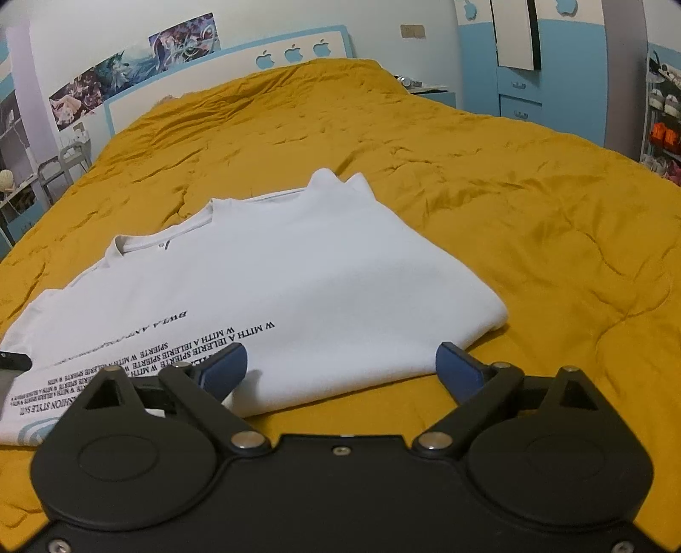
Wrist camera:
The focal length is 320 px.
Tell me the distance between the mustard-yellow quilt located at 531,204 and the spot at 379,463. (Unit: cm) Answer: The estimated distance from the spot at 379,463 to the mustard-yellow quilt located at 531,204 is 28.2 cm.
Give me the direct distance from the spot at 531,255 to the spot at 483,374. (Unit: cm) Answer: The estimated distance from the spot at 483,374 to the spot at 531,255 is 13.6 cm.
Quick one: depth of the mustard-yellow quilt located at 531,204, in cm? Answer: The range from the camera to the mustard-yellow quilt located at 531,204 is 25.6 cm.
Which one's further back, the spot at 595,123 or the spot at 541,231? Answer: Checking the spot at 595,123 against the spot at 541,231, the farther from the camera turns out to be the spot at 595,123.
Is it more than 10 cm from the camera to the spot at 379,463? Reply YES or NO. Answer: NO
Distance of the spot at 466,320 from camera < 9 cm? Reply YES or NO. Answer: NO
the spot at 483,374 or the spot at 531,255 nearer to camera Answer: Between the spot at 483,374 and the spot at 531,255, the one closer to the camera is the spot at 483,374.
